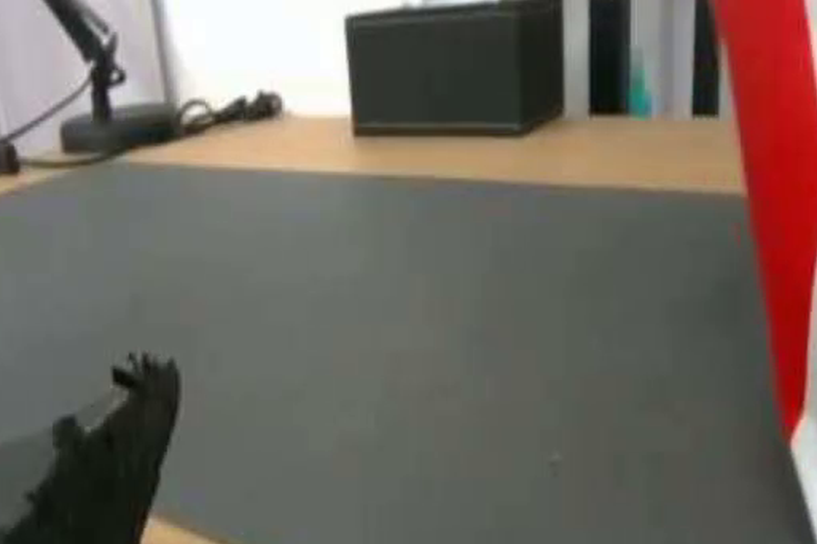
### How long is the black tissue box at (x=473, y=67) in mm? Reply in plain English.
My estimate is 226 mm.

